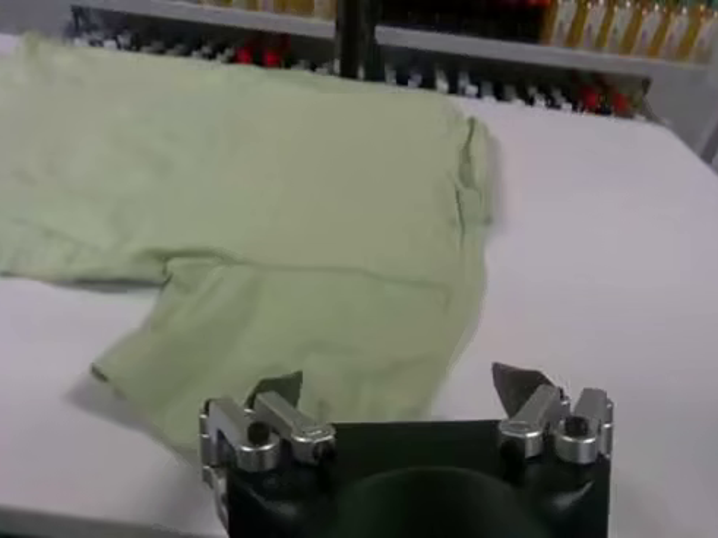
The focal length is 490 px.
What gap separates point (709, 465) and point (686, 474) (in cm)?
1.4

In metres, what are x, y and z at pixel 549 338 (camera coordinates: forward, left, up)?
(0.262, -0.106, -0.039)

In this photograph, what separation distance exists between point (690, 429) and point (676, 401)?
16mm

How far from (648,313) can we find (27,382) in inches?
13.06

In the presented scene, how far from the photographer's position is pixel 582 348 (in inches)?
10.10

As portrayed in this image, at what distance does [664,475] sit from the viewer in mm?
203

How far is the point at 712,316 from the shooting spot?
0.280m

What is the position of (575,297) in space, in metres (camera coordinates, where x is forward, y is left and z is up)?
(0.290, -0.133, -0.018)

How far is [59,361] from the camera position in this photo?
240 millimetres

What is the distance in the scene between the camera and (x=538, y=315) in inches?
10.90

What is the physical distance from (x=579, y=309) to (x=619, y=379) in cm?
5.1

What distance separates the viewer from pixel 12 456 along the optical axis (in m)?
0.206

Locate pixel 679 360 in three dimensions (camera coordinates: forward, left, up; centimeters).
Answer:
(25.2, -17.5, -5.0)

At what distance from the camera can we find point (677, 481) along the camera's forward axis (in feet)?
0.659

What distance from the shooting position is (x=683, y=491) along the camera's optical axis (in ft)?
0.649

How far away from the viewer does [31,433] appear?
212 millimetres

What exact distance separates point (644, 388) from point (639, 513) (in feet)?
0.227

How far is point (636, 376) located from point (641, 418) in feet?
0.086
